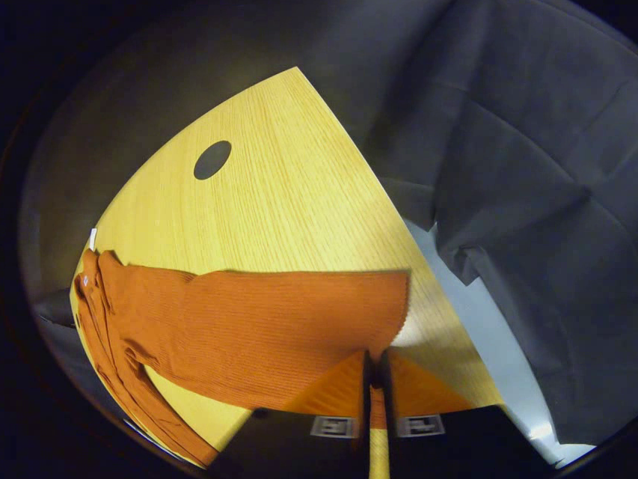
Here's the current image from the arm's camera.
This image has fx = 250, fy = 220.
- camera-to-point 408,115 distance: 0.41 m
- true distance point 520,271 to point 488,350: 0.46 m
- estimated depth of the table seen at 271,208: 0.20 m
- spatial distance the table seen at 271,208 to point 256,171: 0.05 m
